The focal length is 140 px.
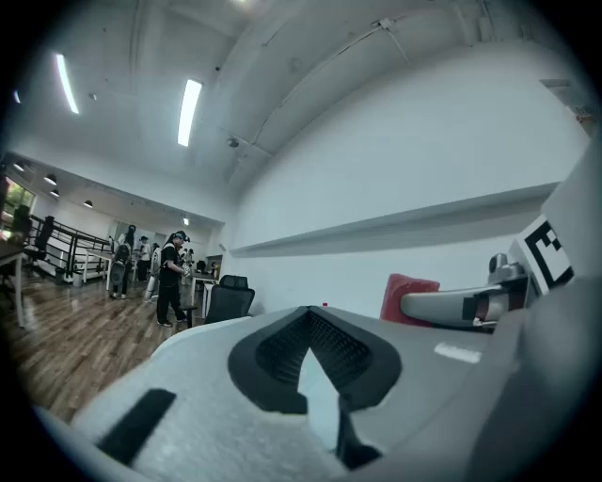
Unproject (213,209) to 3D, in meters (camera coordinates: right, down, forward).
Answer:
(-2.113, -0.711, 2.970)

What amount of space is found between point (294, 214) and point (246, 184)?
241.5 centimetres

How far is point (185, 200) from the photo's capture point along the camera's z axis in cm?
255.1

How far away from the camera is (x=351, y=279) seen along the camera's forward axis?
3.084 feet

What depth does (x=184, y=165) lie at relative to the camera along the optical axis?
2.505m

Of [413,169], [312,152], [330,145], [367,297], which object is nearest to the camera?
[413,169]

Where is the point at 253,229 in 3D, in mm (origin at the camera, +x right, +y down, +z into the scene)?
(-753, -156, 2037)

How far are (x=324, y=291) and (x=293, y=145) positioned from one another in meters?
1.889

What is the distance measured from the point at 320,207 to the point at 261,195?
4.562 feet

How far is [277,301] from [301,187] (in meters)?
1.237

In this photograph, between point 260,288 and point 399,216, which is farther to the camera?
point 260,288

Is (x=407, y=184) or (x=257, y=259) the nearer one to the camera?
(x=407, y=184)

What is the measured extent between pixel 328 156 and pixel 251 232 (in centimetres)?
150.6

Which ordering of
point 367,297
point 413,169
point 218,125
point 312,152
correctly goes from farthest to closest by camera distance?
point 218,125 > point 312,152 > point 367,297 > point 413,169

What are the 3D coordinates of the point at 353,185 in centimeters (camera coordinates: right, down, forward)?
(33.5, -36.9, 91.0)

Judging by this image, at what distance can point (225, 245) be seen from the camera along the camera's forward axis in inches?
120.98

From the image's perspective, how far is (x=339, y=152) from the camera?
1085 millimetres

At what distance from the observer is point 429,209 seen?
0.567 meters

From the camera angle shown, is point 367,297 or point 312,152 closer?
point 367,297

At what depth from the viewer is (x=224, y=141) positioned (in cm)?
200.6

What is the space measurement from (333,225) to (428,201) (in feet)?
1.895

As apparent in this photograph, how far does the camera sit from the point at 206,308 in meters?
2.169

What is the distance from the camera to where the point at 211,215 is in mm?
2924
